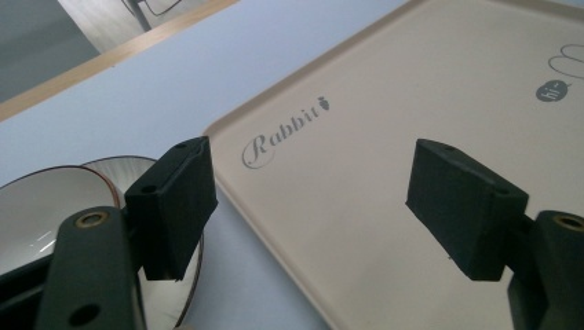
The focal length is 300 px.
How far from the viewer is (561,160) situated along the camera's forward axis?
20.8cm

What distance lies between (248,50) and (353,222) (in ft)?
0.85

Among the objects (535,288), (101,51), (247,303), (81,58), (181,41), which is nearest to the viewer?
(535,288)

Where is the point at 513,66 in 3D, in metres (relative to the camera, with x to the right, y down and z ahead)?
(0.204, -0.090, 0.271)

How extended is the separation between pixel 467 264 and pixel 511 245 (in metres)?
0.01

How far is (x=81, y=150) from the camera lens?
30.0 cm

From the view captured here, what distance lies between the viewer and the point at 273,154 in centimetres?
25.3

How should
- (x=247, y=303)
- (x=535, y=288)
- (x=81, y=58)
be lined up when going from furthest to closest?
(x=81, y=58) > (x=247, y=303) > (x=535, y=288)

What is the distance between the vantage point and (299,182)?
232 mm

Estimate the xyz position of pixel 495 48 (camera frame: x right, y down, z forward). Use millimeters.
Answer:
(201, -114, 290)

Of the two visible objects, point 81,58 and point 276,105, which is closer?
point 276,105

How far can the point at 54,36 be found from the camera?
1341 mm

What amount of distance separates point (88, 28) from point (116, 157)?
8.007 feet

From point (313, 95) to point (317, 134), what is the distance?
51 millimetres

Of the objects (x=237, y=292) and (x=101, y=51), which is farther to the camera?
(x=101, y=51)

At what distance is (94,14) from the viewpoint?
2.22 meters

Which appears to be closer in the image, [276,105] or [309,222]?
[309,222]

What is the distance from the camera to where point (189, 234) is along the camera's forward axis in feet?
0.29

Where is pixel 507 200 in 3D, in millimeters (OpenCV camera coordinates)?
(53, 9, 72)

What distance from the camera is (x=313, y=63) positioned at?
309 mm

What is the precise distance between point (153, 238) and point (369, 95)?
0.800 ft

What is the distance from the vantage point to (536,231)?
68 millimetres

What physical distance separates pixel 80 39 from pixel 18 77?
31.4 centimetres
